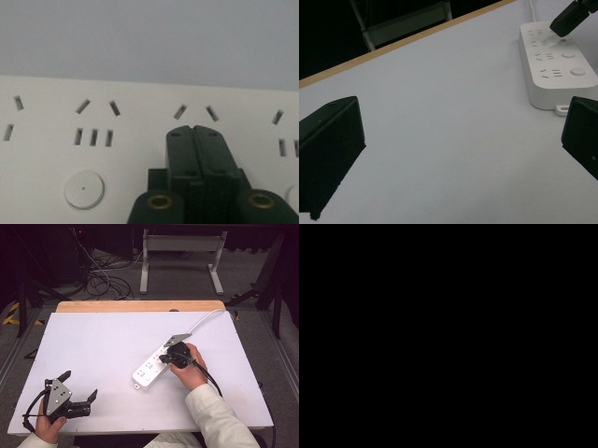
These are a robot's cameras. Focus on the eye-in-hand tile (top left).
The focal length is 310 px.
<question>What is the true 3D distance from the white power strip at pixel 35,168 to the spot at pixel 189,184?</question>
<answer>~7.3 centimeters</answer>
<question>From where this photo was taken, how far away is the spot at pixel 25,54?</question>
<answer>~18.9 centimeters</answer>
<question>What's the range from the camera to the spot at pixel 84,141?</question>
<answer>~12.6 centimeters</answer>
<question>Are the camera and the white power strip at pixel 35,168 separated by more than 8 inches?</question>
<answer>no</answer>
